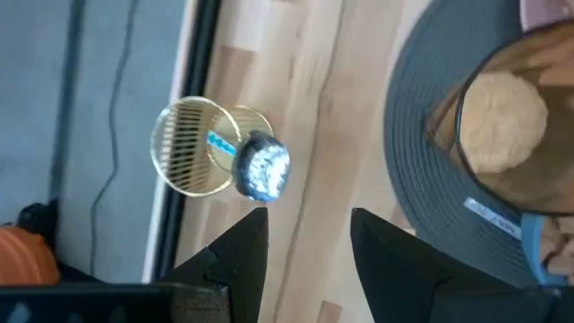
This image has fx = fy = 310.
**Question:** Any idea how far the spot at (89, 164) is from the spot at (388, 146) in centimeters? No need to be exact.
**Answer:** Best guess: 149 cm.

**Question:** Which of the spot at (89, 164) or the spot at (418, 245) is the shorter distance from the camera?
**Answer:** It looks like the spot at (418, 245) is nearer.

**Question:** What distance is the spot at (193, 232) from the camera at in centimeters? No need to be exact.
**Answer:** Its depth is about 37 cm.

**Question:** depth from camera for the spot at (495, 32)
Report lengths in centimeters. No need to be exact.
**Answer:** Approximately 28 cm.

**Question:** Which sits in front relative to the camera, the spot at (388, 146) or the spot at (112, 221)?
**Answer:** The spot at (388, 146) is closer.

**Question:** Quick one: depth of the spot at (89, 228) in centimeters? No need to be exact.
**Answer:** Around 144 cm.

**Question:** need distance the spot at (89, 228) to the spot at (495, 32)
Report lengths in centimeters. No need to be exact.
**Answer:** Approximately 168 cm.

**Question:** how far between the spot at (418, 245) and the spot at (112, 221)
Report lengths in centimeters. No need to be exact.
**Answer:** It comes to 159 cm.

